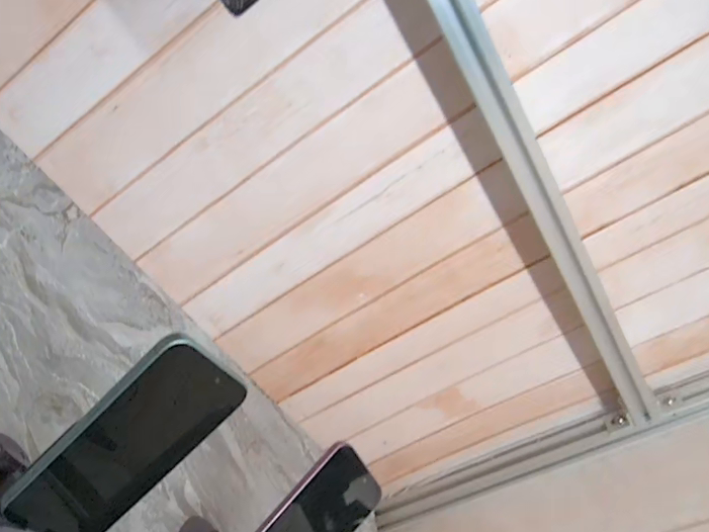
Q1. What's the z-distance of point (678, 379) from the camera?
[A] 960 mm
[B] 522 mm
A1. A

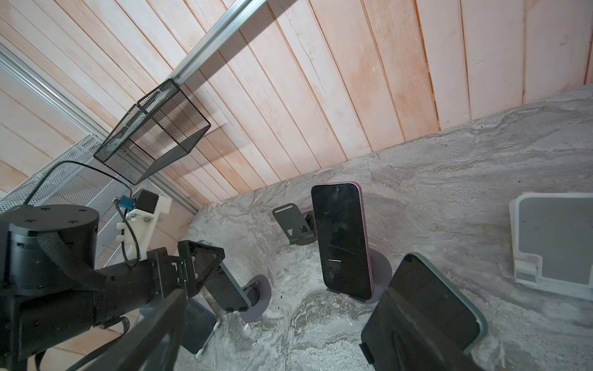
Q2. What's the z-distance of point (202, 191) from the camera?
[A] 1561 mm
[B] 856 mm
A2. B

